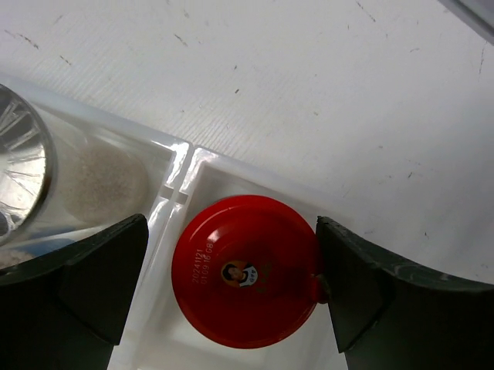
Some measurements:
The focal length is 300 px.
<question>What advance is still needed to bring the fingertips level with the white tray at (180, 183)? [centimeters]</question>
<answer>4.0 cm</answer>
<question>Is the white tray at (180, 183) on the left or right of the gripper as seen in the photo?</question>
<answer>Left</answer>
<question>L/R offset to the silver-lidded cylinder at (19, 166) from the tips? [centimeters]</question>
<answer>7.6 cm to the left</answer>
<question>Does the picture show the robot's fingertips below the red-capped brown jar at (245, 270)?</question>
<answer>No</answer>
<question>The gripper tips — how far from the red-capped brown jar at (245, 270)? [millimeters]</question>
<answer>30 mm</answer>
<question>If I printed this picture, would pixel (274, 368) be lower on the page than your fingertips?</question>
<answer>Yes</answer>
